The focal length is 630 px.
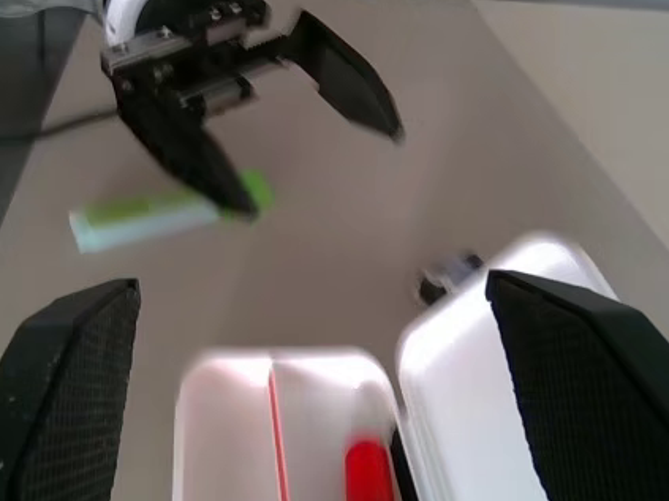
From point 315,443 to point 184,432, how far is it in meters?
0.056

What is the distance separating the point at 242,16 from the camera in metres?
0.253

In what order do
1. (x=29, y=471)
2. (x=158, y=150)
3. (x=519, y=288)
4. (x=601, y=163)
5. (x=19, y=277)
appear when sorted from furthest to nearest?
(x=601, y=163) > (x=19, y=277) > (x=158, y=150) > (x=519, y=288) > (x=29, y=471)

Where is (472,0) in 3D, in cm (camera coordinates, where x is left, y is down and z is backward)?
(-14.2, -25.9, -65.9)

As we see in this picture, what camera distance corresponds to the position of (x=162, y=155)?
236mm

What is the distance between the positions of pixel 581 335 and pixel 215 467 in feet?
0.616

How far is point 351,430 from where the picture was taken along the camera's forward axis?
265 mm

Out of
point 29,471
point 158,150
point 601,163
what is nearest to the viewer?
point 29,471

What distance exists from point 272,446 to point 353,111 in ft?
0.484

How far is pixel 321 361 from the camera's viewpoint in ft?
0.891

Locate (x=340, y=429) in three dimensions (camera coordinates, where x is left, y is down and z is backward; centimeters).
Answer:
(-0.2, 7.5, -26.6)

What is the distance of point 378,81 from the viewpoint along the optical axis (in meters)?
0.271

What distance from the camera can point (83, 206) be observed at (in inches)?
13.63

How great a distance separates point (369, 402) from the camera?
0.273 metres

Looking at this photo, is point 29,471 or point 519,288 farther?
point 519,288

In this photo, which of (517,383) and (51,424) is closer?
(51,424)

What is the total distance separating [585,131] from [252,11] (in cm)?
33.0

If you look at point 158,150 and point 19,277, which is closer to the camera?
point 158,150

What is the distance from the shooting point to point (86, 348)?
0.244ft

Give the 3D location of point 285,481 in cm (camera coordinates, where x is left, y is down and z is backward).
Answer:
(1.9, 8.8, -23.9)

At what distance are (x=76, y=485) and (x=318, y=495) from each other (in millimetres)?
193

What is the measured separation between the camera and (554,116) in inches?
19.86

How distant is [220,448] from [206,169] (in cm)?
10.8
